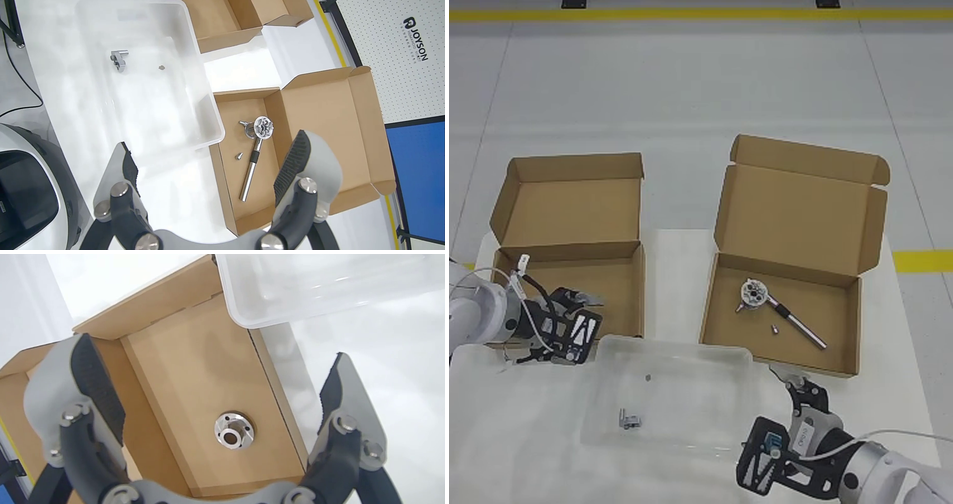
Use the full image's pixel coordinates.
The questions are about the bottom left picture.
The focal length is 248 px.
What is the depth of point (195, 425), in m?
0.36
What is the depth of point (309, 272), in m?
0.26
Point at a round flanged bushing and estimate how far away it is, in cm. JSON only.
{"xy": [235, 432], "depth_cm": 31.1}
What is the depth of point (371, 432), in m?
0.08
